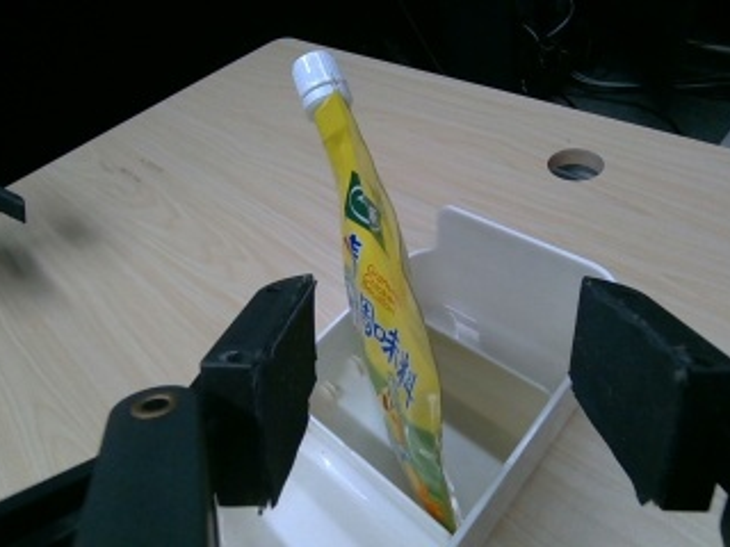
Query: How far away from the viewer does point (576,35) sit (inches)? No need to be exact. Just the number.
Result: 63
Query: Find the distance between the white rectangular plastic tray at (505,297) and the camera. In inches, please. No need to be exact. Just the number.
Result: 12
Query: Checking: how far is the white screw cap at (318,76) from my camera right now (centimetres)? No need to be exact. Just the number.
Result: 20
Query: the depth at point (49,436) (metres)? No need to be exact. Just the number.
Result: 0.36
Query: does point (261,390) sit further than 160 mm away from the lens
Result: no
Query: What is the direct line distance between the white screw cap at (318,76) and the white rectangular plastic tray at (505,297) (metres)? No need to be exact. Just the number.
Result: 0.18
